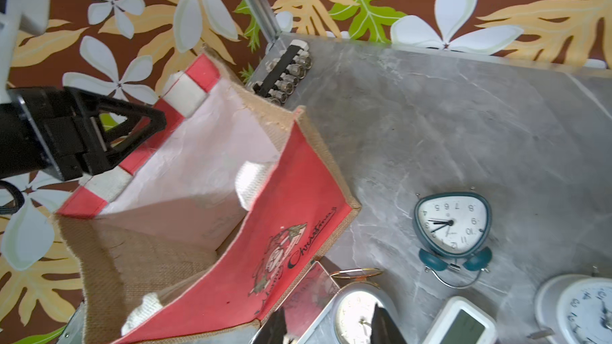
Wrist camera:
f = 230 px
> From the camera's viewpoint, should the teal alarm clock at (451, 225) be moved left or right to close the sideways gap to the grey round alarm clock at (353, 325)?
left
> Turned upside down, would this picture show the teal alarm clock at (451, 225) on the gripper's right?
no
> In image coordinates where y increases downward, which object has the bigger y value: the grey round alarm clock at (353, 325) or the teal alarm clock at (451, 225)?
the grey round alarm clock
